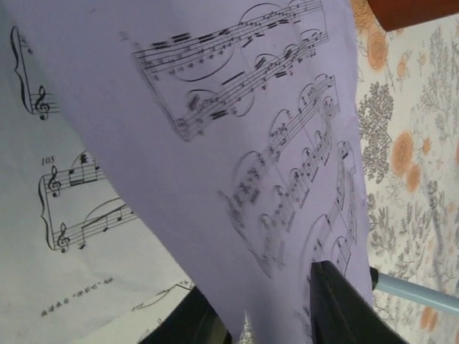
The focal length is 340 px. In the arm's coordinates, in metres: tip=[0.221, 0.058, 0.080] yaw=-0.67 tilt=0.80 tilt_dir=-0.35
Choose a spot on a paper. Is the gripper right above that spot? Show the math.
Paper: pixel (198, 58)
Going straight down, the gripper lands at: (154, 209)
Offset right in the picture ~ 0.028 m
Offset up in the picture ~ 0.066 m
Picture right, in the arm's axes = (cos(yaw), sin(yaw)) = (cos(-0.67), sin(-0.67)) = (0.784, -0.621)
Picture up, in the arm's axes = (-sin(yaw), cos(yaw)) = (0.621, 0.784)
Move = offset right * picture right + offset up * picture up = 0.028 * (0.784, -0.621) + 0.066 * (0.621, 0.784) = (0.063, 0.034) m
Goal = tip + move = (0.221, 0.058) + (0.063, 0.034) = (0.284, 0.092) m
Length of the move = sqrt(0.063**2 + 0.034**2) = 0.072 m
Lined up (within 0.02 m)? 0.072 >= 0.02, so no
